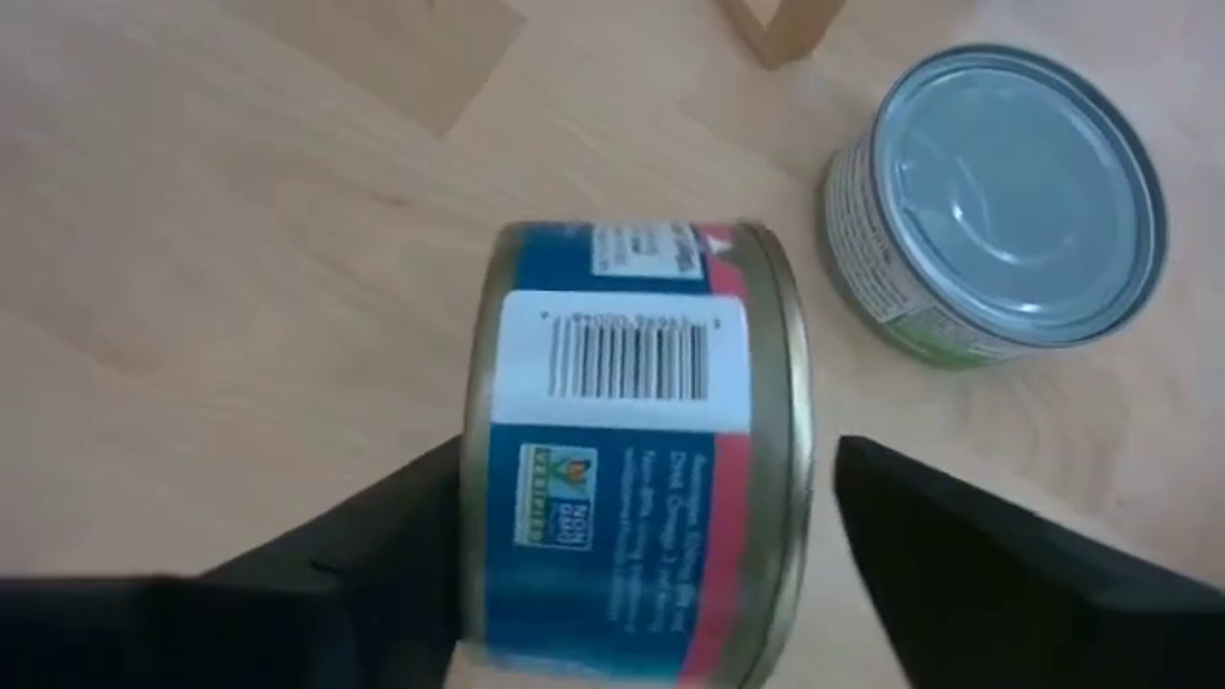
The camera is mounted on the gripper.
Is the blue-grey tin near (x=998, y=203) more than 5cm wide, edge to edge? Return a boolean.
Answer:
True
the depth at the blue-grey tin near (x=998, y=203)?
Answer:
15.9cm.
